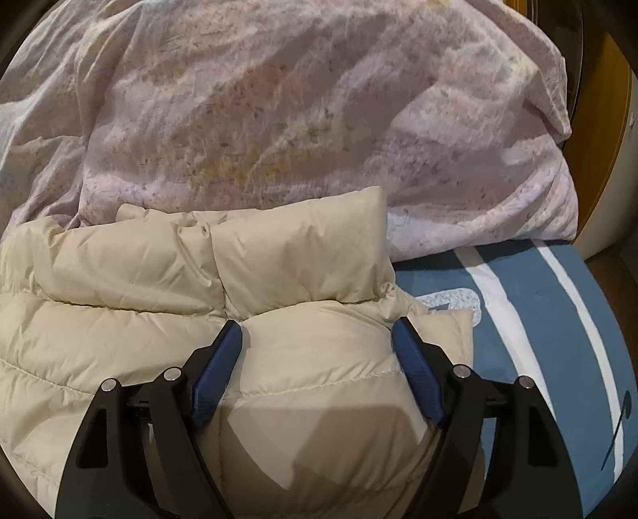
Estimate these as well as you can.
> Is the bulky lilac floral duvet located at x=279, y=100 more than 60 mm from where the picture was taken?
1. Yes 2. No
1.
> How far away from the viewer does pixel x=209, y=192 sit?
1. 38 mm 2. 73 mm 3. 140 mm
3.
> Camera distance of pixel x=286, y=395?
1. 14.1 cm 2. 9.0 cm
2.
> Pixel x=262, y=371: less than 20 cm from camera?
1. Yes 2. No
1.
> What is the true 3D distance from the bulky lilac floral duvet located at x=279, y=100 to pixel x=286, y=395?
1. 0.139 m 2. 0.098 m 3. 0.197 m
1.
